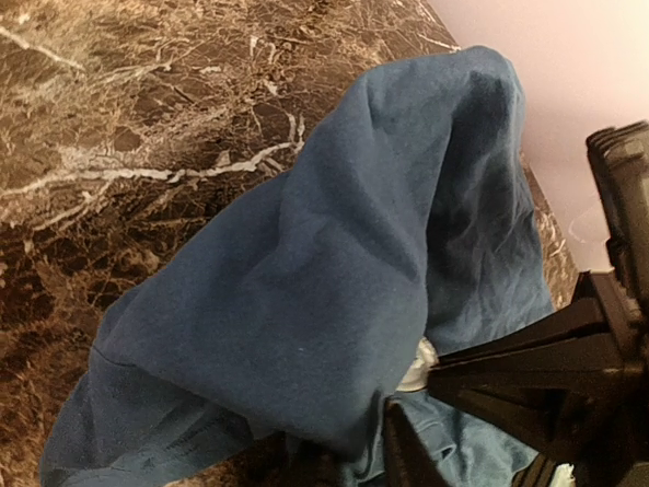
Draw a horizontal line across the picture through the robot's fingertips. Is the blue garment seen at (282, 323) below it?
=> No.
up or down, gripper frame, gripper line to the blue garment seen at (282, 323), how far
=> Should be 0.014 m up.
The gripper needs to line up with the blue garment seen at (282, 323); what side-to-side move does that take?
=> Close to 0.022 m left.
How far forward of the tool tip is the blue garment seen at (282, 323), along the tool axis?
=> Close to 0.027 m.
